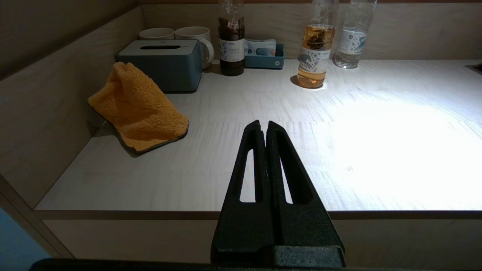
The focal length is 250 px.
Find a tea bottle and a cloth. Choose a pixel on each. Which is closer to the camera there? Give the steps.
Tea bottle: pixel (315, 49), depth ≈ 51.9 cm
Cloth: pixel (138, 106), depth ≈ 39.6 cm
Compare the depths: 39.6 < 51.9
Closer to the camera: cloth
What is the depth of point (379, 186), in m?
0.344
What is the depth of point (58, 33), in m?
0.373
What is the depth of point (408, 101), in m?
0.528
